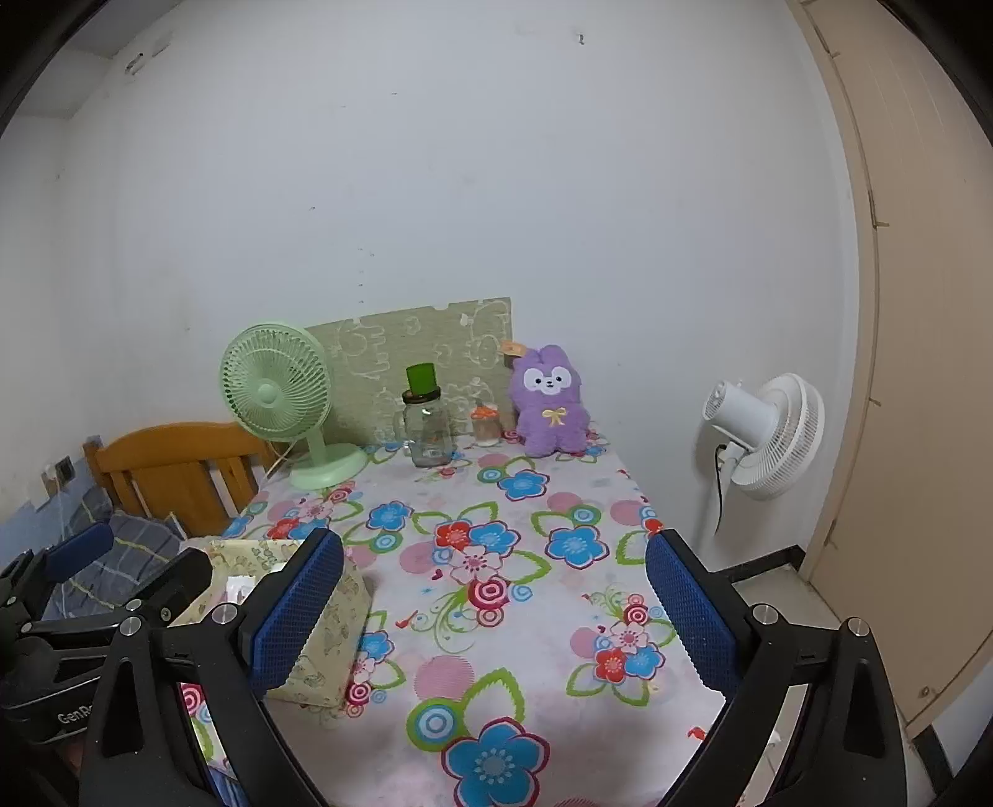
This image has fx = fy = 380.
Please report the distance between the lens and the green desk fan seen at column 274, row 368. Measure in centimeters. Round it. Roughly 54 cm.
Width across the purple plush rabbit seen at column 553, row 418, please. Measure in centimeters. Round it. Roughly 12 cm.
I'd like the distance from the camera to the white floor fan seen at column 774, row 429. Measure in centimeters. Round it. Roughly 63 cm.
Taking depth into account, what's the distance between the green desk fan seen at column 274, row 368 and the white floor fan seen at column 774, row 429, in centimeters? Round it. Roughly 94 cm.
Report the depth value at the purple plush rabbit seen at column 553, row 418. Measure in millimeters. Roughly 682 mm.
